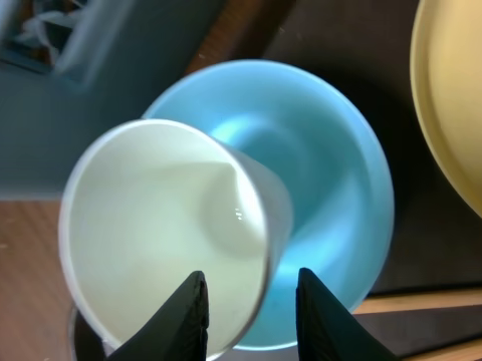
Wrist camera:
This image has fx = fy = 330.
To bring the jaws onto the light blue bowl at pixel column 338, row 171 vertically in the wrist view, the gripper should travel 0.9 centimeters up.
The straight-line distance between the gripper tips and the white cup at pixel column 149, row 221 is 5.9 centimeters.
To bring the tool in line with the light blue bowl at pixel column 338, row 171, nudge it right.
The fingertips would draw level with the light blue bowl at pixel column 338, row 171 after a forward move of 7.3 centimeters.
